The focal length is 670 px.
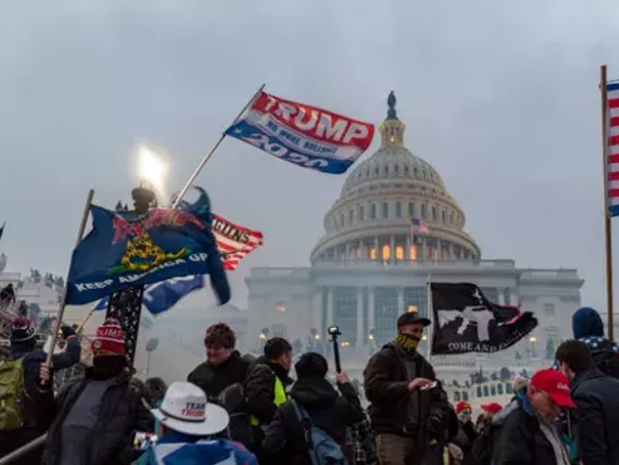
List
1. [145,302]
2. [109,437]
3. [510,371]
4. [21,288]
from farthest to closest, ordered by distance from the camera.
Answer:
[21,288] > [510,371] > [145,302] > [109,437]

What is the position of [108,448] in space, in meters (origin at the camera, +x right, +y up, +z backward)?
(-1.21, -1.30, -4.16)

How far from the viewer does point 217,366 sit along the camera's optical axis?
212 inches

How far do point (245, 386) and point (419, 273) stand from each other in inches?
2695

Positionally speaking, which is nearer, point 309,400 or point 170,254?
point 309,400

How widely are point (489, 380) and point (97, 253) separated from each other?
39.6m

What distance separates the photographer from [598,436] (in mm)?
4119

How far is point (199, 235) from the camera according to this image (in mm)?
6965

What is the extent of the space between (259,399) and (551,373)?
2041mm

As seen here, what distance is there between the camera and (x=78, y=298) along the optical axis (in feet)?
20.0

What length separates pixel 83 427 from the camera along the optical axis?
4138 mm

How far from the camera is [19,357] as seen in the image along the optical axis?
583cm

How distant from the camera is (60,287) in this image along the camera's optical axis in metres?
61.6

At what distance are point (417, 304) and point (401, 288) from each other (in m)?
2.64

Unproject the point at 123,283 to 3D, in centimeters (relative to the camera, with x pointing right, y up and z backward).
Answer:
(-175, -48, -647)

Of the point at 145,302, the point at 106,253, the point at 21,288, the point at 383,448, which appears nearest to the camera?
the point at 383,448

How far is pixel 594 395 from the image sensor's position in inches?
165

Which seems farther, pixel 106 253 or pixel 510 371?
pixel 510 371

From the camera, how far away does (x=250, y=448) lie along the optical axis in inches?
189

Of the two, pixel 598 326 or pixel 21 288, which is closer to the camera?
pixel 598 326

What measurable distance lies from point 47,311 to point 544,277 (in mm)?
51777

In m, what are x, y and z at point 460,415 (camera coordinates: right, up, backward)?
(2.08, -2.52, -9.18)

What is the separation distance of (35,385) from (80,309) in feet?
159
